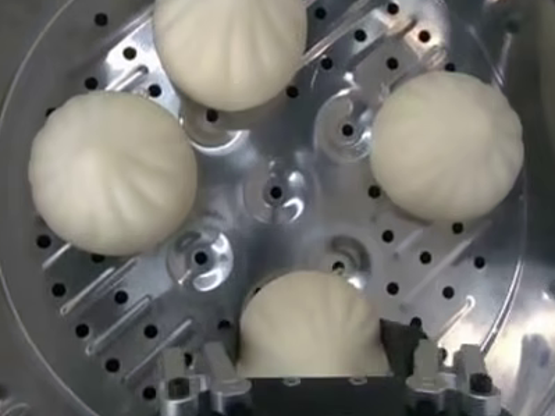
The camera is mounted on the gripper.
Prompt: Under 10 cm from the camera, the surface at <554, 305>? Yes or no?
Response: No

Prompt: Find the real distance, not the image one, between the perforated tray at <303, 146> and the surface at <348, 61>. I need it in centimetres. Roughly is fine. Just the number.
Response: 5

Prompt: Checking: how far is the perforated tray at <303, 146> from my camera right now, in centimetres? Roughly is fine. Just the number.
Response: 24

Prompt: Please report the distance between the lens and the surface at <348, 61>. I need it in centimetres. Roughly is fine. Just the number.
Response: 25

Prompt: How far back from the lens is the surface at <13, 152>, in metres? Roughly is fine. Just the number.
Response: 0.23

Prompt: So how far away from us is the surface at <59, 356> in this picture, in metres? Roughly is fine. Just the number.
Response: 0.22

